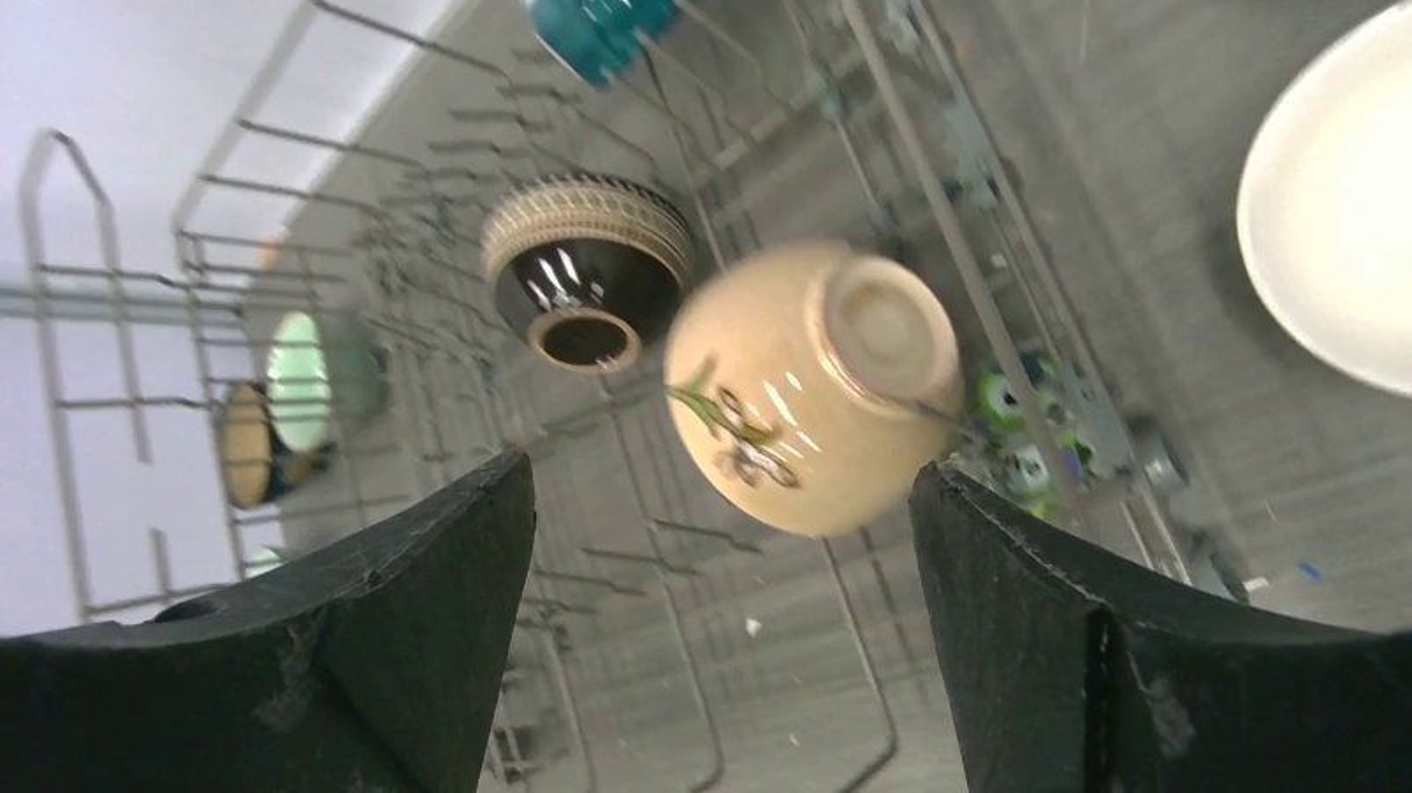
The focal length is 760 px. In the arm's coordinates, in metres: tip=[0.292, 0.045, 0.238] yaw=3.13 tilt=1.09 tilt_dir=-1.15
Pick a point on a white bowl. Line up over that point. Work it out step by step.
White bowl: pixel (1363, 196)
Spot straight below the gripper: (1056, 446)
Error right in the image ≈ 0.105 m
Error up in the image ≈ 0.076 m
Image right, in the arm's axes = (cos(yaw), sin(yaw)) = (cos(3.13), sin(3.13)) = (-1.000, 0.012)
Image up, in the arm's axes = (-sin(yaw), cos(yaw)) = (-0.012, -1.000)
Move = error right · image right + error up · image up = 0.105 · (-1.000, 0.012) + 0.076 · (-0.012, -1.000) = (-0.106, -0.075) m
New position = tip + move = (0.292, 0.045) + (-0.106, -0.075) = (0.186, -0.030) m
Distance to move = √((-0.106)² + (-0.075)²) = 0.130 m
Already lined up (within 0.02 m)? 0.130 ≥ 0.02, so no
